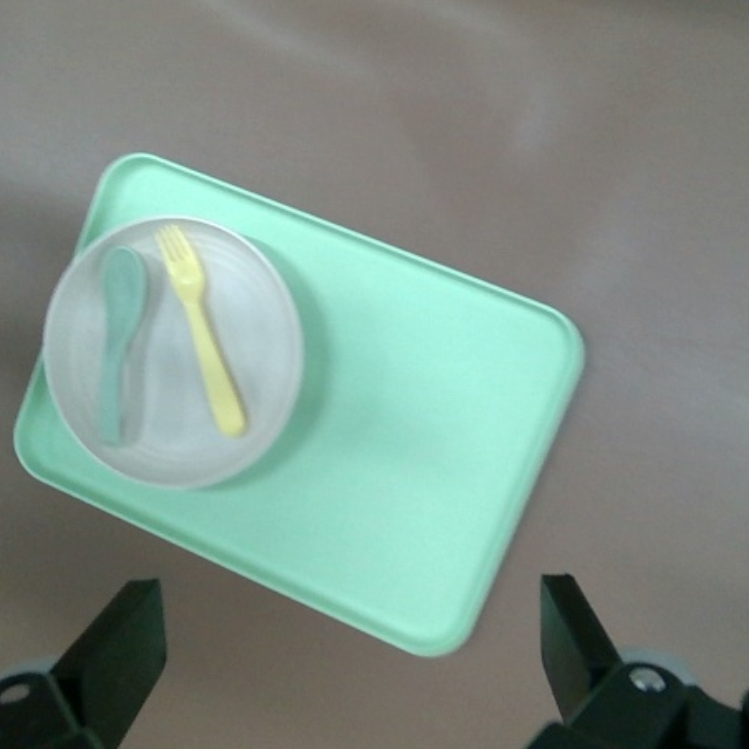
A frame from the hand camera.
How far are the tips of the gripper jaws from the tray at pixel 408,453? (in meters) -> roughly 0.30 metres
